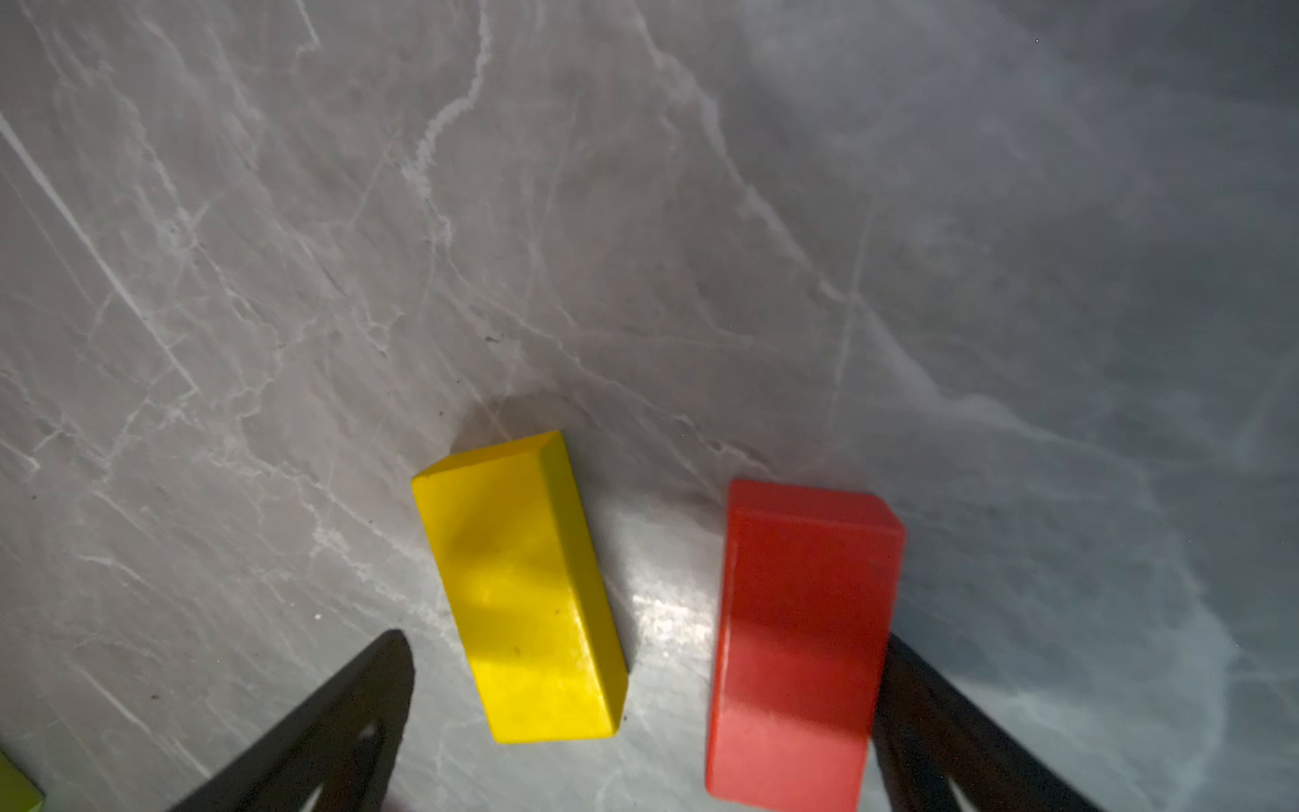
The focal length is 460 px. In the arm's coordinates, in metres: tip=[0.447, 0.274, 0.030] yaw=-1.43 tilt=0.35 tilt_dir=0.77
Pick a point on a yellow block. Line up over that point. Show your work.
Yellow block: pixel (519, 590)
Spot straight below the gripper: (641, 616)
Gap right in the picture ≈ -0.022 m
Gap up in the picture ≈ 0.013 m
Picture right, in the arm's axes = (cos(yaw), sin(yaw)) = (cos(-1.43), sin(-1.43)) = (0.140, -0.990)
Picture up, in the arm's axes = (-sin(yaw), cos(yaw)) = (0.990, 0.140)
Move = gap right × picture right + gap up × picture up = -0.022 × (0.140, -0.990) + 0.013 × (0.990, 0.140) = (0.010, 0.024) m
New position = tip + move = (0.447, 0.274) + (0.010, 0.024) = (0.457, 0.298) m
Distance to move = √(0.010² + 0.024²) = 0.026 m
Already lined up (within 0.02 m)? 0.026 ≥ 0.02, so no
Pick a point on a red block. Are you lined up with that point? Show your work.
Red block: pixel (802, 632)
Spot straight below the gripper: (641, 616)
Gap right in the picture ≈ 0.033 m
Gap up in the picture ≈ 0.011 m, ignoring height (the point only appears below the landing spot because of the viewpoint)
Picture right, in the arm's axes = (cos(yaw), sin(yaw)) = (cos(-1.43), sin(-1.43)) = (0.140, -0.990)
Picture up, in the arm's axes = (-sin(yaw), cos(yaw)) = (0.990, 0.140)
Move = gap right × picture right + gap up × picture up = 0.033 × (0.140, -0.990) + 0.011 × (0.990, 0.140) = (0.016, -0.031) m
New position = tip + move = (0.447, 0.274) + (0.016, -0.031) = (0.463, 0.243) m
Distance to move = √(0.016² + (-0.031)²) = 0.035 m
Lined up (within 0.02 m)? 0.035 ≥ 0.02, so no
